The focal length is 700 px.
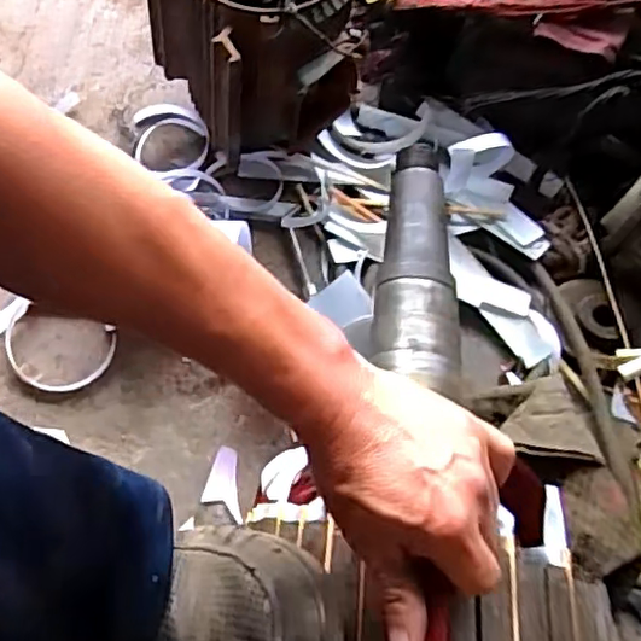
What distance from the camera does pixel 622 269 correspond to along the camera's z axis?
791 millimetres

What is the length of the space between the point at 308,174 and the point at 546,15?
305mm

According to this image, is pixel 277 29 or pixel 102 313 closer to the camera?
pixel 102 313

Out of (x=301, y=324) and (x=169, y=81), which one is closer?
(x=301, y=324)

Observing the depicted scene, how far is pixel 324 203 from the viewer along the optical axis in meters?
0.80

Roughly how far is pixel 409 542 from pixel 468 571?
0.03 metres

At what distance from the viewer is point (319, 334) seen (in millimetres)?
380

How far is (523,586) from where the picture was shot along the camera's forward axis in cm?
45.0

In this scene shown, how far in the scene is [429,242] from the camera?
0.64 m

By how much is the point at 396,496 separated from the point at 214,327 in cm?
12.3

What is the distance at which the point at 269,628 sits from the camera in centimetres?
40.3

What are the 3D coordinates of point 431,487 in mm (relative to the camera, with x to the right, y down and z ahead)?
(51, 78, 378)

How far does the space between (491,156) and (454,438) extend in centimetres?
50.6

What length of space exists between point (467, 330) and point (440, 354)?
8.24 inches

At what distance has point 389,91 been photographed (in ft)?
2.81

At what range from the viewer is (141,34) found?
0.91 m

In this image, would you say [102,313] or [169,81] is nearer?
[102,313]

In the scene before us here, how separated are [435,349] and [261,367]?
0.27 m

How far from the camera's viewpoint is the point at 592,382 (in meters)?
0.77

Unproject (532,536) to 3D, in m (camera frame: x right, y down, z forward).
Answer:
(0.123, 0.125, 0.482)

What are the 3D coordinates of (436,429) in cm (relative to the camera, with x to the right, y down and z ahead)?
(5.8, 5.4, 40.1)

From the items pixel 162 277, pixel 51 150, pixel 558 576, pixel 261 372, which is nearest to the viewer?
pixel 51 150

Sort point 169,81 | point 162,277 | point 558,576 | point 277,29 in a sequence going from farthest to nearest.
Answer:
point 169,81
point 277,29
point 558,576
point 162,277
